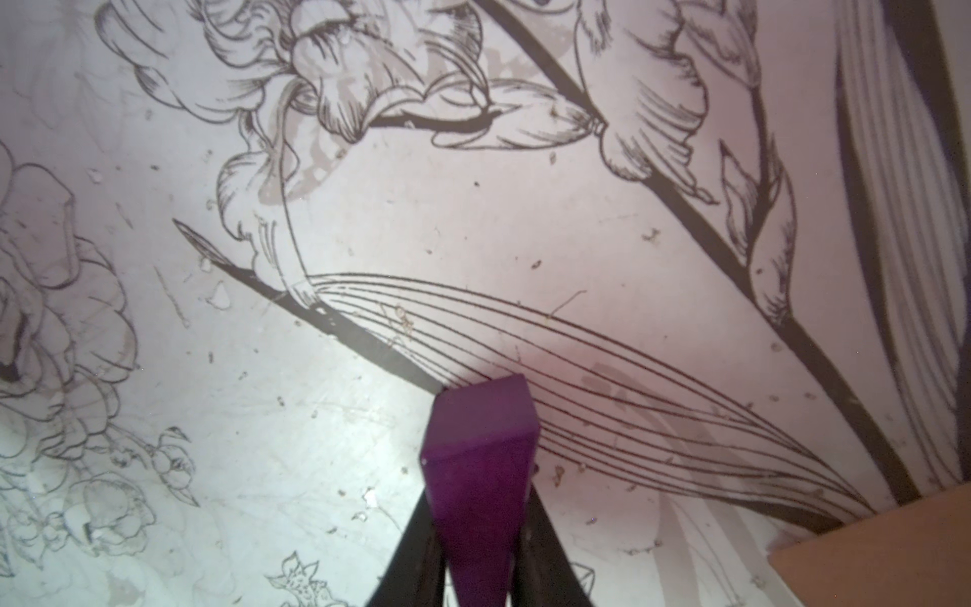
<question>In the wrist cam, what up/down offset separates the end effector's pointing axis from the purple wedge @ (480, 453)?</question>
<answer>To bring the jaws onto the purple wedge vertically in the wrist view, the gripper should travel 3.0 centimeters up.</answer>
<question>What distance separates the purple wedge from the camera?</question>
<answer>The camera depth at the purple wedge is 6.9 centimeters.</answer>
